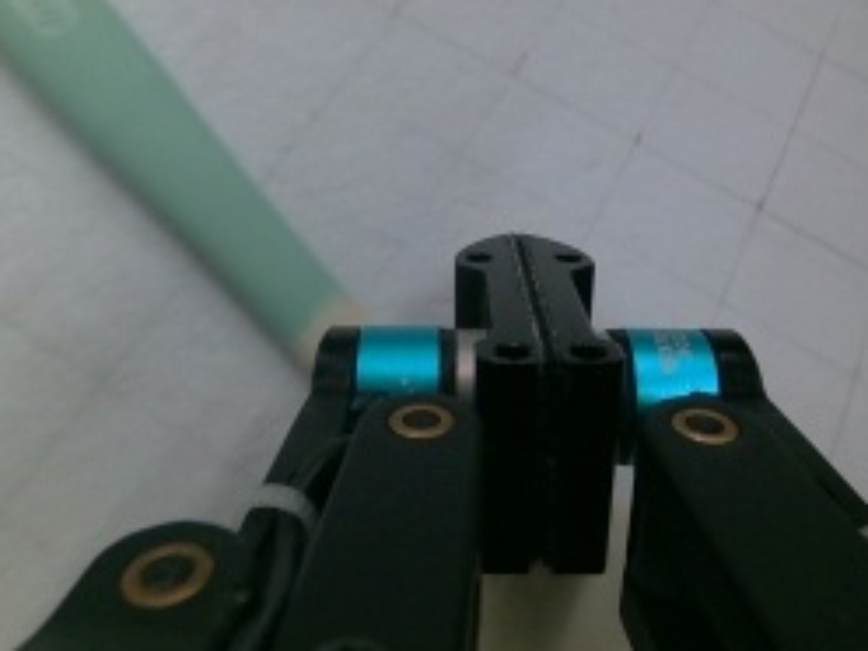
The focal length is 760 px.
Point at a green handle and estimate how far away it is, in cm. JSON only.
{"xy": [124, 110], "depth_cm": 12.1}
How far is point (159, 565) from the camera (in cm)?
5.6
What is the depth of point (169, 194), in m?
0.116
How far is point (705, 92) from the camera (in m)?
0.140
